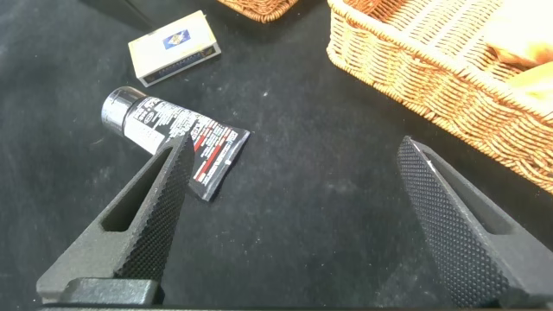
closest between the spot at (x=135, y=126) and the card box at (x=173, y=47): spot at (x=135, y=126)
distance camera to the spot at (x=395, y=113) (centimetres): 26
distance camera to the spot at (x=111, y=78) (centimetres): 34
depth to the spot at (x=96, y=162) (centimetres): 29
